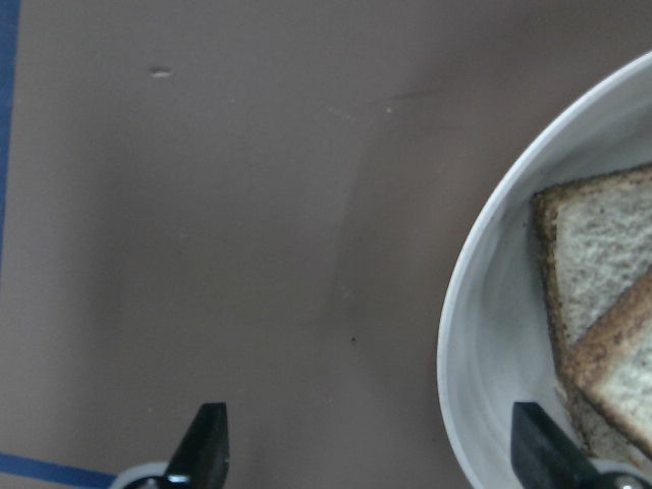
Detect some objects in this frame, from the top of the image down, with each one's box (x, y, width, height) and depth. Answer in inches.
1. white bowl: [437, 53, 215, 436]; 6.9 in
2. bread slice: [533, 164, 119, 302]; 5.9 in
3. bread slice: [566, 271, 86, 186]; 5.7 in

